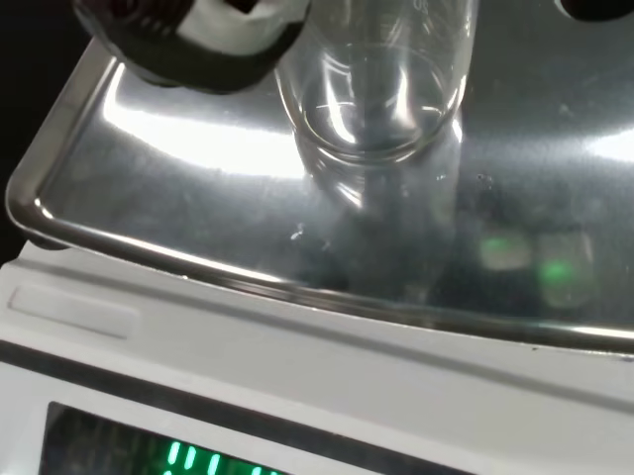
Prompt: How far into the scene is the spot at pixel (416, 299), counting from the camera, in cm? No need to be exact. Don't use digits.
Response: fifteen centimetres

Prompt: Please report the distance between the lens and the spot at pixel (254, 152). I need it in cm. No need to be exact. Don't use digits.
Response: seventeen centimetres

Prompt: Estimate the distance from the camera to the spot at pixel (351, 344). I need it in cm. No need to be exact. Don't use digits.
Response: sixteen centimetres

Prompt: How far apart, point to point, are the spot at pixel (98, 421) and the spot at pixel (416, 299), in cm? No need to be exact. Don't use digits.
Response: nine centimetres

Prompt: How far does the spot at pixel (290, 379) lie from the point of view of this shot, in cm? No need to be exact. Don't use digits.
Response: sixteen centimetres

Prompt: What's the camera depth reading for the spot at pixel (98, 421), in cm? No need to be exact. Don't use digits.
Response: seventeen centimetres

